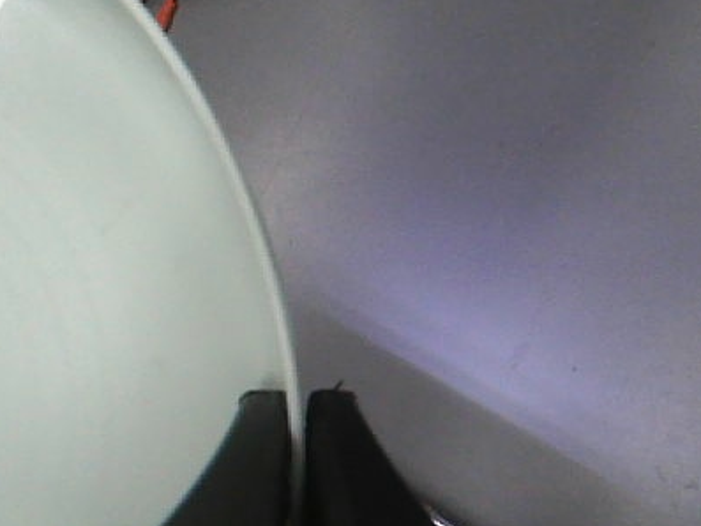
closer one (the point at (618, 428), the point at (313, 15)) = point at (618, 428)
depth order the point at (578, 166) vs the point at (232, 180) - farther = point at (578, 166)
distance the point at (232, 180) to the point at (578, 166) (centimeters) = 101.5
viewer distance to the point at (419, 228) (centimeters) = 114.2
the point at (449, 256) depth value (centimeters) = 112.2
